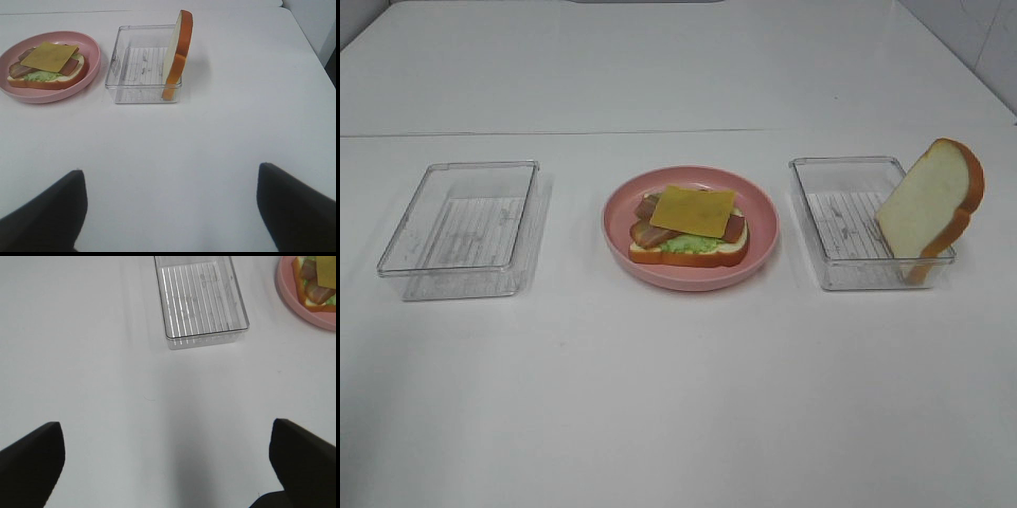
What depth does the camera see the sandwich near (317, 283) at? I need it in inches. Roughly is fine. Reply in plain English. -> Approximately 18 inches.
is the tray near (201, 300) closer than 8 inches to the camera -> no
Report the depth value at the point at (173, 285). I need it in inches. Roughly is fine. Reply in plain English. -> It's 19 inches away.
Depth to the point at (203, 454), please. I need it in inches. Roughly is fine. Reply in plain English. -> Looks like 15 inches.
Depth of the point at (125, 391) from the viewer? I need it in inches. Roughly is fine. Reply in plain English. -> Close to 16 inches.
In the actual world, the tray near (201, 300) is how far from the point at (56, 426)? I need it in inches. Roughly is fine. Reply in plain English. -> 16 inches or so.
How far does the camera sit from the point at (301, 362)? I need it in inches. Roughly is fine. Reply in plain English. -> 17 inches, roughly.
